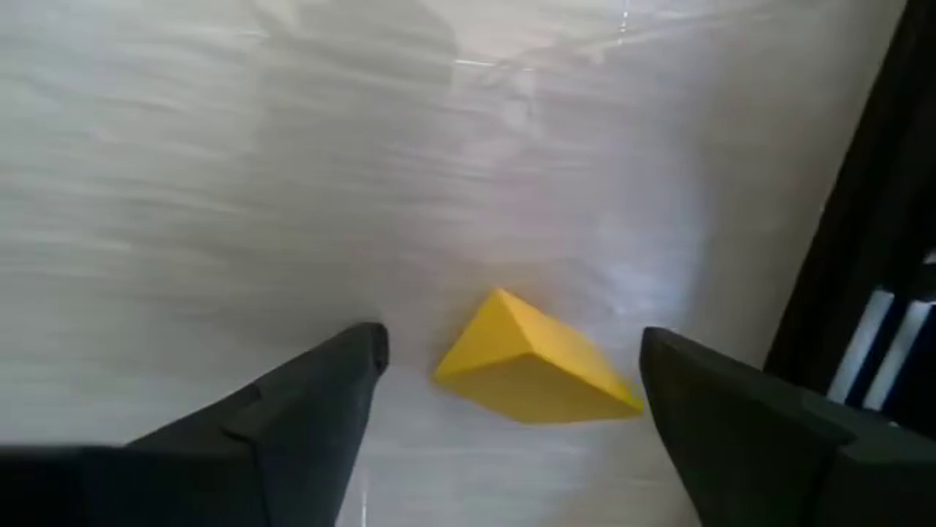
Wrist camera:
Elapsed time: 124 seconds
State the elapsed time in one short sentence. The elapsed time is 124 seconds.
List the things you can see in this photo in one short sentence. A yellow block, two dark gripper fingers, a pale grey surface and a black object at the right edge are in view.
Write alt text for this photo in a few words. Gripper poised around a yellow block
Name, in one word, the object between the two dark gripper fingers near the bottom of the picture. Block
